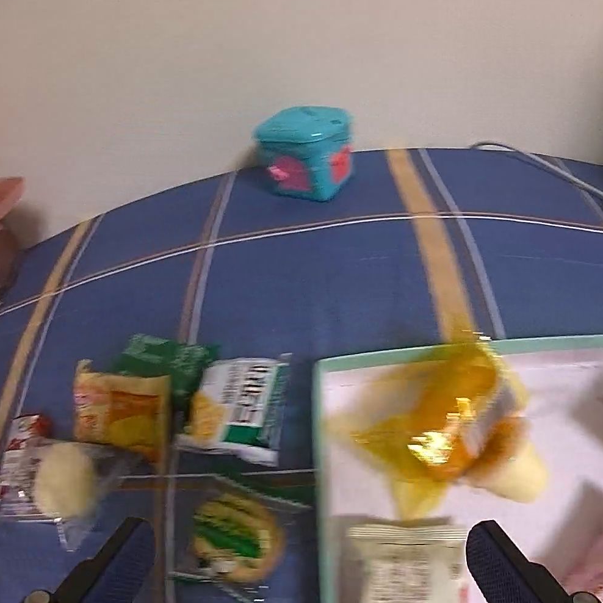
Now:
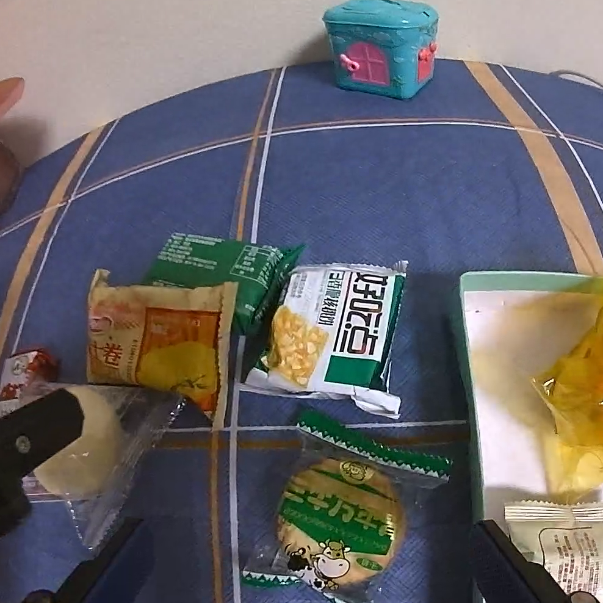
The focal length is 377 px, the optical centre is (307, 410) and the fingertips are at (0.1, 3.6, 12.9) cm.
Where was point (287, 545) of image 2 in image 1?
[197, 552]
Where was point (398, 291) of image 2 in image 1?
[280, 377]
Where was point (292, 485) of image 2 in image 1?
[200, 510]
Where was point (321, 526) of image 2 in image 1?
[218, 538]
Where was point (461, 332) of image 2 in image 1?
[318, 404]
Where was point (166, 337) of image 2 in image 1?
[126, 411]
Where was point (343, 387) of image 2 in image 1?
[233, 445]
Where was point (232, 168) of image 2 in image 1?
[182, 274]
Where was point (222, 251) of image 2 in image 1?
[166, 349]
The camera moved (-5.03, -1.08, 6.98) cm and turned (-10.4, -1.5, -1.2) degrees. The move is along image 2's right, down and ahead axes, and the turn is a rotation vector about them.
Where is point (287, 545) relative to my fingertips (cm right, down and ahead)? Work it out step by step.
In image 1: (197, 552)
Lens distortion: too large to triangulate
Depth ≈ 13.7 cm
Right of the camera ≈ -0.7 cm
Down from the camera ≈ 5.2 cm
Offset = (right, down, depth) - fingertips = (-0.7, 5.2, 13.7) - (0.1, 3.6, 12.9) = (-0.8, 1.6, 0.8) cm
Is that point where the fingertips would close? maybe
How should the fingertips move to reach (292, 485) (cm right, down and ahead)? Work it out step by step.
In image 1: (200, 510)
Lens distortion: too large to triangulate
Depth ≈ 14.2 cm
Right of the camera = (x - centre x) · depth / focal length = (292 - 307) · 14.2 / 377 = -0.6 cm
Down from the camera = (y - centre y) · depth / focal length = (485 - 410) · 14.2 / 377 = 2.8 cm
Offset = (right, down, depth) - fingertips = (-0.6, 2.8, 14.2) - (0.1, 3.6, 12.9) = (-0.7, -0.8, 1.3) cm
Is that point where the fingertips would close? maybe
